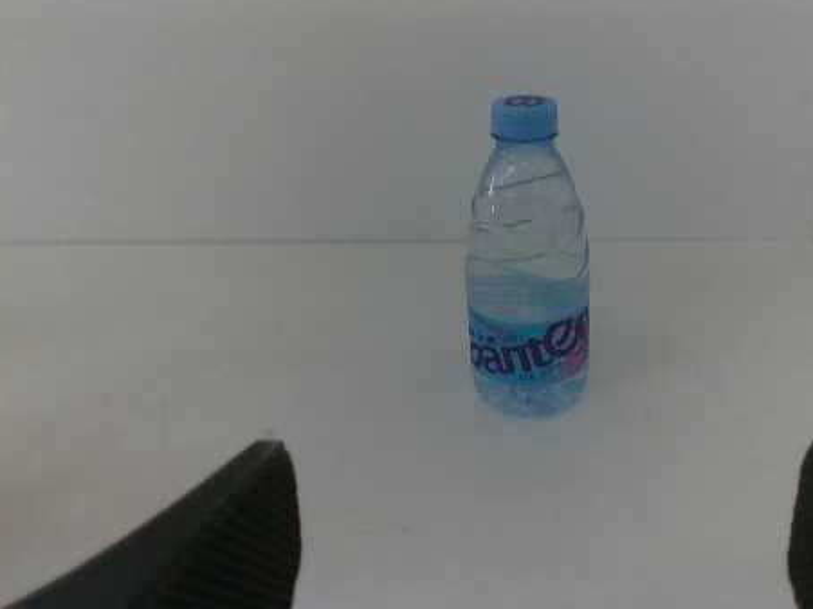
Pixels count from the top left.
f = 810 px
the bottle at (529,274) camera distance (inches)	16
